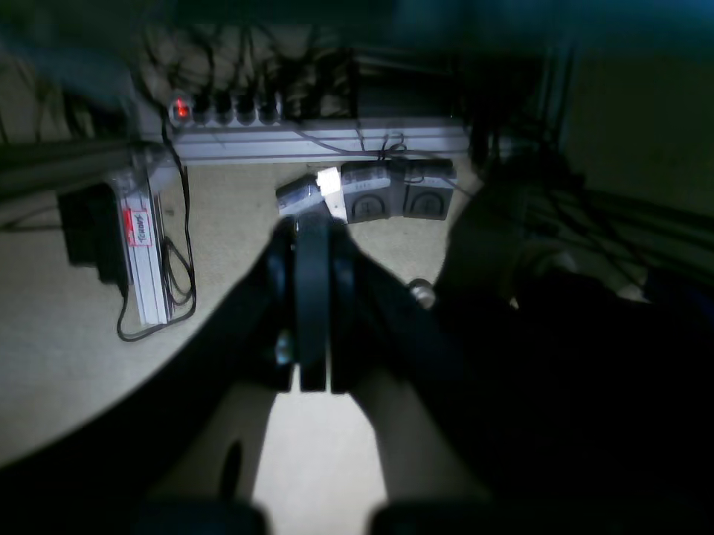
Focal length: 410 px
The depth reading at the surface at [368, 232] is 91.7 cm.
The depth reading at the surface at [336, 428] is 107.9 cm.
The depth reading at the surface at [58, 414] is 96.4 cm.
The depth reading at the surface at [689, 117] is 83.0 cm.
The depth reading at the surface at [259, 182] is 83.2 cm.
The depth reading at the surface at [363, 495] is 115.5 cm.
